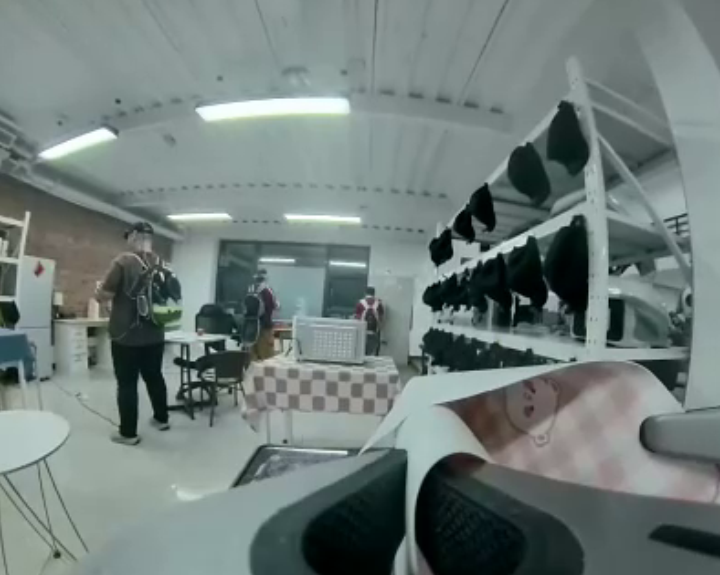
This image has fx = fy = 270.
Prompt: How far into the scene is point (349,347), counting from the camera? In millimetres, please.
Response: Somewhere near 1631 millimetres.

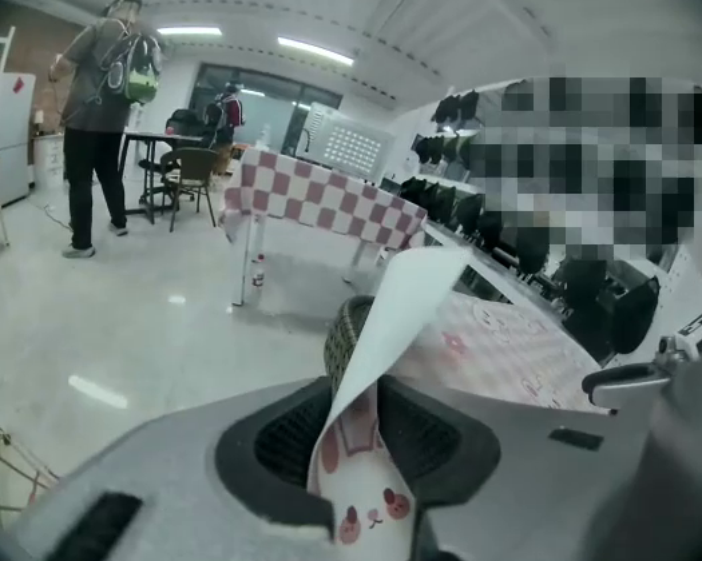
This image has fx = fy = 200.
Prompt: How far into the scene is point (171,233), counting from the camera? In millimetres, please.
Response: Somewhere near 1307 millimetres.

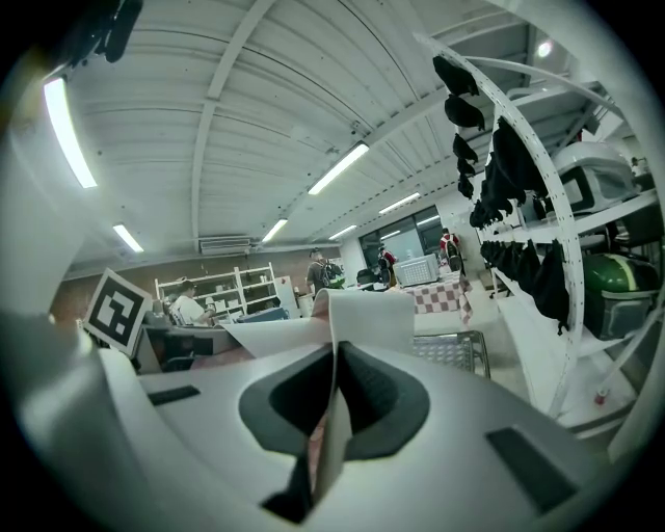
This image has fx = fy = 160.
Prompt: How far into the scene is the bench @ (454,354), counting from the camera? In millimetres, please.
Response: Somewhere near 478 millimetres.

